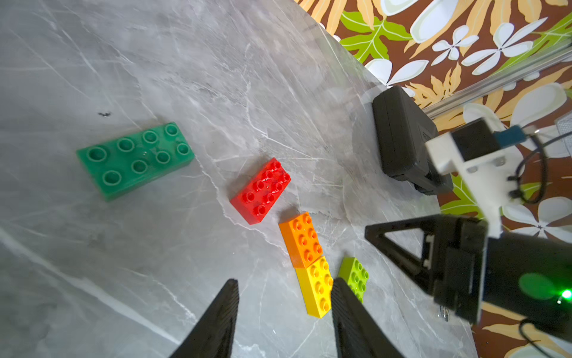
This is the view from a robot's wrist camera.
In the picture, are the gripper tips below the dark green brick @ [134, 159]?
yes
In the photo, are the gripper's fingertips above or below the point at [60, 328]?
above
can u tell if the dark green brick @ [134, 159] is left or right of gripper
left
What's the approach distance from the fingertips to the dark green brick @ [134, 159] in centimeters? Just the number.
6.8
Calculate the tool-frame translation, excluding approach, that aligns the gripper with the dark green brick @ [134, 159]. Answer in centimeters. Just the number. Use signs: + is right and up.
(-10.5, 3.5)
